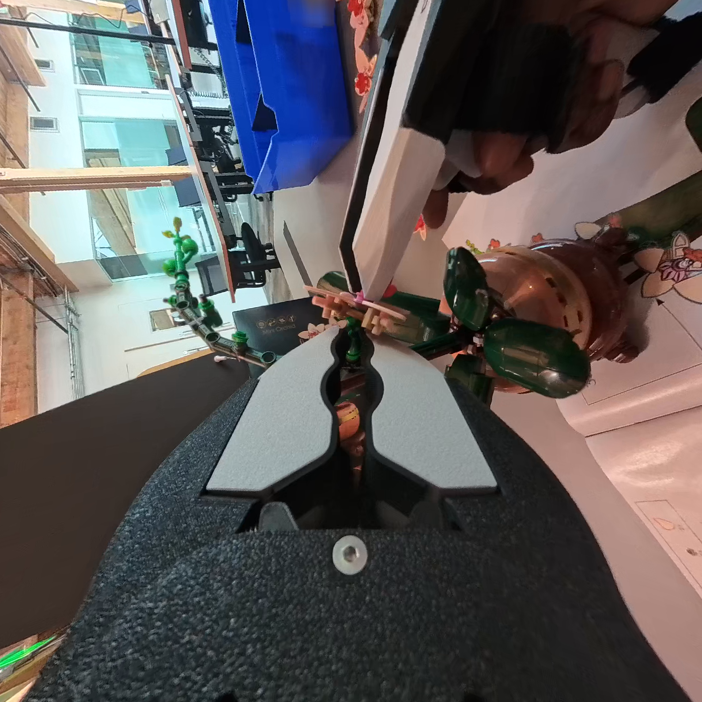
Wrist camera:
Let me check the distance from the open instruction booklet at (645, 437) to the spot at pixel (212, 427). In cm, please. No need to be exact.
23 cm
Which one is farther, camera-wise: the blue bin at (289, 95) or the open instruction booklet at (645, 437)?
The blue bin
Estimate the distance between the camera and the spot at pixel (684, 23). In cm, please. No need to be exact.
10 cm
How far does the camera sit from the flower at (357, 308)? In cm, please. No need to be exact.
12 cm
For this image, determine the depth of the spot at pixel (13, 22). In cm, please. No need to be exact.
146 cm
